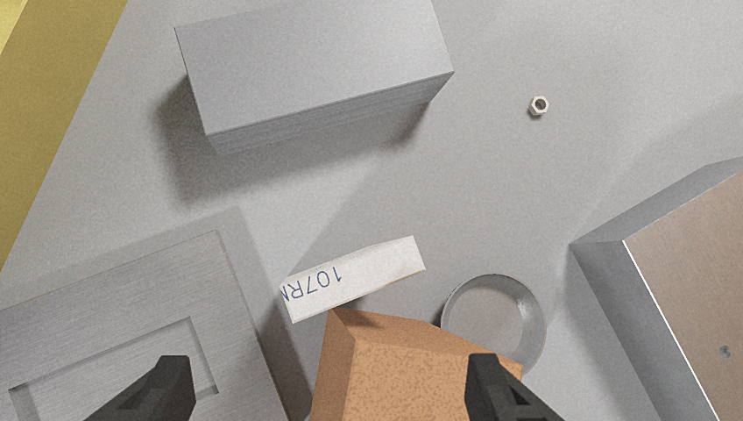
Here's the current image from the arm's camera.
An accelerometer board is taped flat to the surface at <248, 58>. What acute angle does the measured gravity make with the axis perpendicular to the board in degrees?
0
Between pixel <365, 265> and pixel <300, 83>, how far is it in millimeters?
102
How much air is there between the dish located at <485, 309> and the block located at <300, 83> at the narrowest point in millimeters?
97
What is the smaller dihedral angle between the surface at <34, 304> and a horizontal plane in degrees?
0
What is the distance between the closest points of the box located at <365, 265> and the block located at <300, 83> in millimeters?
67
